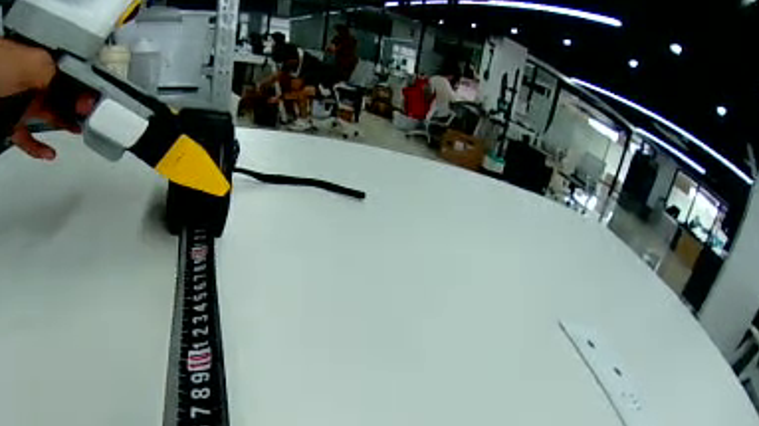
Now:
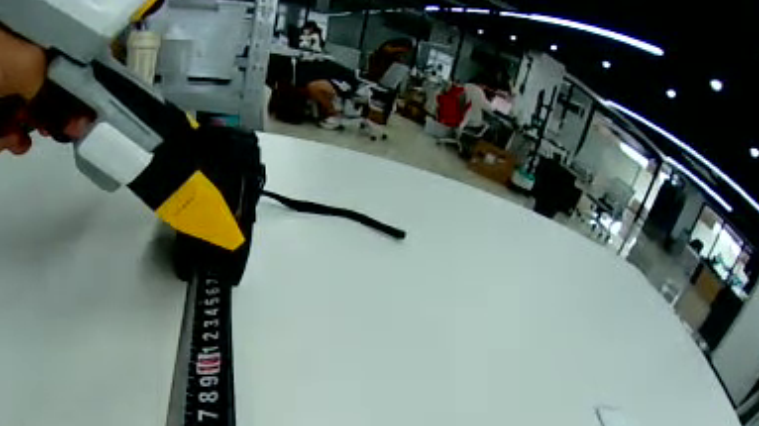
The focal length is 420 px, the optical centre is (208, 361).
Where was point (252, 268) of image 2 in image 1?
[232, 225]
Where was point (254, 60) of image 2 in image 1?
[220, 66]
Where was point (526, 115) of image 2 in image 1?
[491, 100]
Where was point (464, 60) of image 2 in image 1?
[427, 52]
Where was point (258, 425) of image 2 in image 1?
[248, 327]
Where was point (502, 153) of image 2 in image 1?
[470, 139]
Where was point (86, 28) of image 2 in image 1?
[84, 31]
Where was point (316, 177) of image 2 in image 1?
[288, 156]
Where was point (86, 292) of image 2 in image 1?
[92, 249]
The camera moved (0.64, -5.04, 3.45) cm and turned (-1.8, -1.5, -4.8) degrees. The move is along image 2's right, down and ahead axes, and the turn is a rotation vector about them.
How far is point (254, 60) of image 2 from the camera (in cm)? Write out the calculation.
In image 1: (220, 66)
Lens distortion: too large to triangulate
Depth ≈ 79.0 cm
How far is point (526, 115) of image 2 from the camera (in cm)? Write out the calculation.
In image 1: (491, 100)
Lens distortion: too large to triangulate
Depth ≈ 321.1 cm
